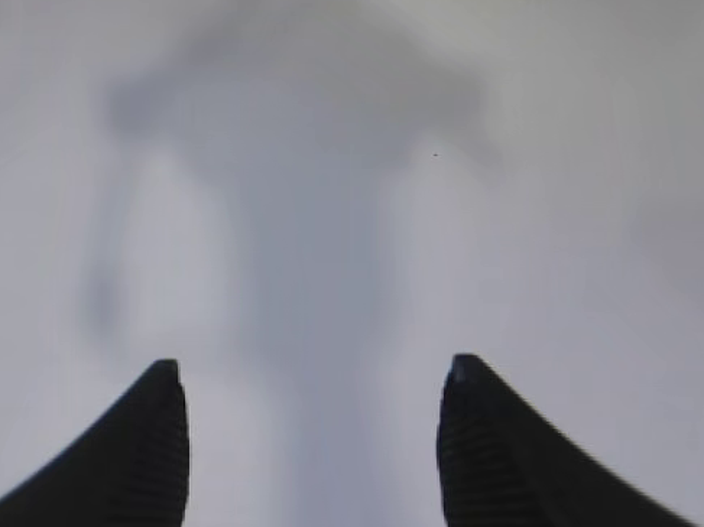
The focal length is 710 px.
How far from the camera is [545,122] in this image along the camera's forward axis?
33.9 centimetres

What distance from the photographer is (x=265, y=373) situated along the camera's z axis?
0.320 meters

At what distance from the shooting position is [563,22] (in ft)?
1.111

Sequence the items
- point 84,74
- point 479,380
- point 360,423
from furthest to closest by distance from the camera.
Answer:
point 360,423 → point 84,74 → point 479,380

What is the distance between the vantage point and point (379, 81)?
32.4 centimetres

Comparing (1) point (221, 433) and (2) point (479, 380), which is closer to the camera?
(2) point (479, 380)

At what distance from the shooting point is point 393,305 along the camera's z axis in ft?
1.081

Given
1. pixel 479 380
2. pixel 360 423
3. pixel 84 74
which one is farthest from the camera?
pixel 360 423

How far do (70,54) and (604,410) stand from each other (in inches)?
11.59

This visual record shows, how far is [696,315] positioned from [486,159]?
12.9cm

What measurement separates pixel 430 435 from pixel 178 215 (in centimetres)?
15.3

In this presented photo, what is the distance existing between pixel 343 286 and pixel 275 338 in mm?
39

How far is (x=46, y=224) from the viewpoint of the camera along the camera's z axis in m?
0.299

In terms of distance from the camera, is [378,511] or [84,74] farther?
[378,511]

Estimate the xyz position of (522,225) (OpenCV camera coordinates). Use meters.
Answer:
(0.080, -0.018, 0.339)

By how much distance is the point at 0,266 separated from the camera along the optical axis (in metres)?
0.297

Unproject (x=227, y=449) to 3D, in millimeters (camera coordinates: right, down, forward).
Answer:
(-55, 83, 318)

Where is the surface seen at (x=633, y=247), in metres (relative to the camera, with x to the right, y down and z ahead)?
(0.135, -0.008, 0.349)

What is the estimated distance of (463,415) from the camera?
0.106 metres

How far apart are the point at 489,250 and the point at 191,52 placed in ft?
0.537

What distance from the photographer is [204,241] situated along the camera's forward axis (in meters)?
0.312

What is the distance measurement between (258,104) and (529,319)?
162 mm

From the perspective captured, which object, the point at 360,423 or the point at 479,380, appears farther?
the point at 360,423
